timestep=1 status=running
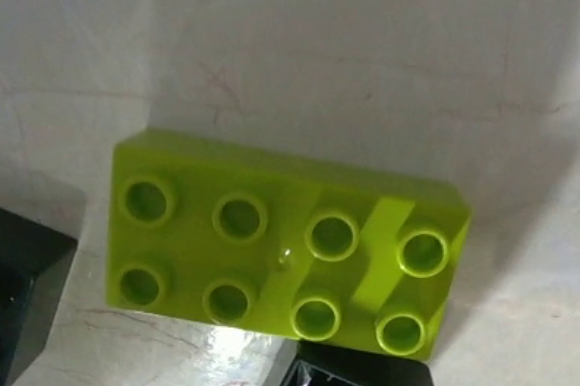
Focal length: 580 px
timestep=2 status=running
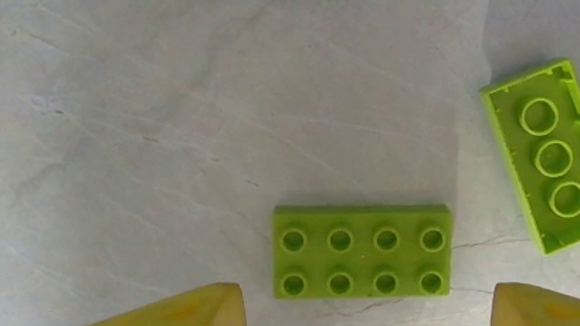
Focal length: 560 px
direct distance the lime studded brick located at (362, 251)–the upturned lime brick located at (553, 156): 7.5 cm
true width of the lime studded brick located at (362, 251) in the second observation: 3.3 cm
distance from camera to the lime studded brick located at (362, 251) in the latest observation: 19.6 cm
